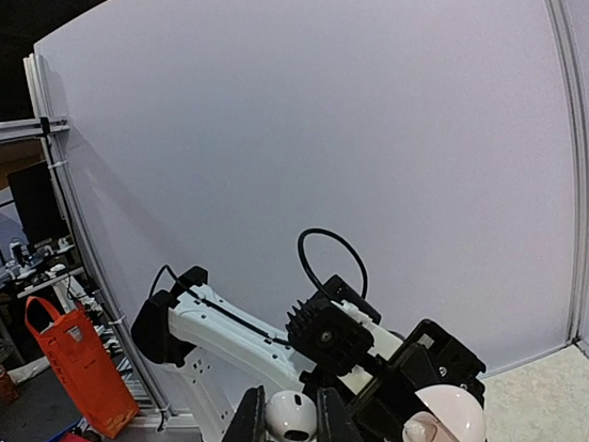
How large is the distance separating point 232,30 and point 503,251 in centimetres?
65.1

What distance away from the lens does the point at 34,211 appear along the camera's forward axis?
0.720 m

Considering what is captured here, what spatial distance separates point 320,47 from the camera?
1.827ft

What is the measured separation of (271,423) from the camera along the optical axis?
8.4 cm

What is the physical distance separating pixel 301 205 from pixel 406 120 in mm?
235

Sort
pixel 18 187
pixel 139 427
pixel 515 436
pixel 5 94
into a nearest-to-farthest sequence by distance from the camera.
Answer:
1. pixel 515 436
2. pixel 18 187
3. pixel 139 427
4. pixel 5 94

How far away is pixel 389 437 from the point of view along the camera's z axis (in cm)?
18.1

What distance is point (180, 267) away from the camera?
0.689 m

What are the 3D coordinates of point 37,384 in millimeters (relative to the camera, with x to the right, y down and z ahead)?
(-2228, 1442, 2403)

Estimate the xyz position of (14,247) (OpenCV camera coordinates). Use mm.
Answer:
(-2792, 271, 2882)

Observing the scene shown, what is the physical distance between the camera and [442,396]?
0.136 metres

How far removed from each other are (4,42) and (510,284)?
4092mm

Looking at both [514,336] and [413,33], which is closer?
[413,33]

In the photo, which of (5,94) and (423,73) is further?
(5,94)

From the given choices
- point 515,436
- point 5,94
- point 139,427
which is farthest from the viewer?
point 5,94

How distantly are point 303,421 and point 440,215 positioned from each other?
0.606 m

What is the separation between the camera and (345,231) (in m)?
0.646

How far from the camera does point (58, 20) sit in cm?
263.5

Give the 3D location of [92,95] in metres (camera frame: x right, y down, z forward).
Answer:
(-0.389, -0.242, 0.599)

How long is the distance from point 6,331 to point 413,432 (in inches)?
154.75

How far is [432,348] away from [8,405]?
3.454 metres

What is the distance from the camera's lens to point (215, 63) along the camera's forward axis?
0.574 m

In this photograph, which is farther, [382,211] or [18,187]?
[18,187]
